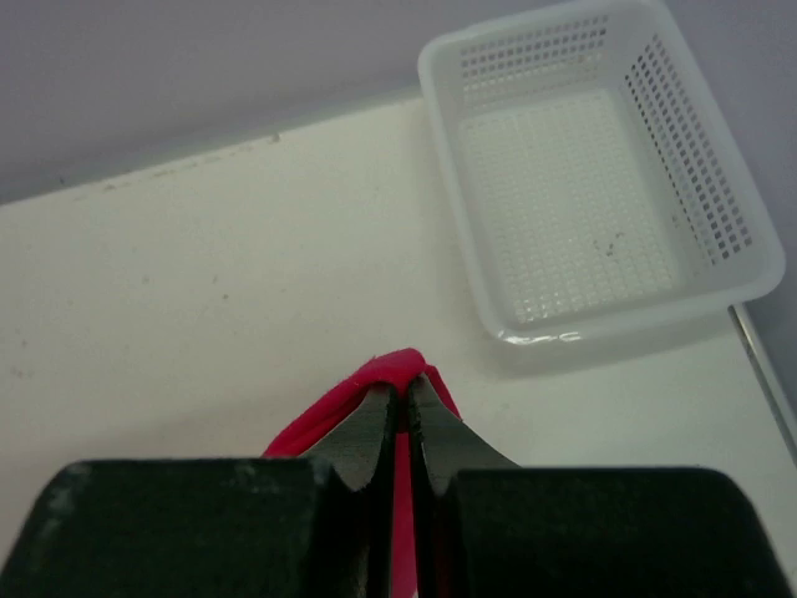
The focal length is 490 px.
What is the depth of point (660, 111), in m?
0.52
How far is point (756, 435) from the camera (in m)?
0.47
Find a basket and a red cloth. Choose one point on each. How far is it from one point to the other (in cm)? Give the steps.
Basket: pixel (610, 212), depth ≈ 54.8 cm
Red cloth: pixel (396, 368), depth ≈ 14.1 cm
Gap in the image plane ≈ 26.2 cm
Depth gap = 54.8 - 14.1 = 40.7 cm
Total distance = sqrt(gap in the image plane^2 + depth gap^2) = sqrt(26.2^2 + 40.7^2) = 48.4 cm
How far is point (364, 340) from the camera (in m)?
0.54
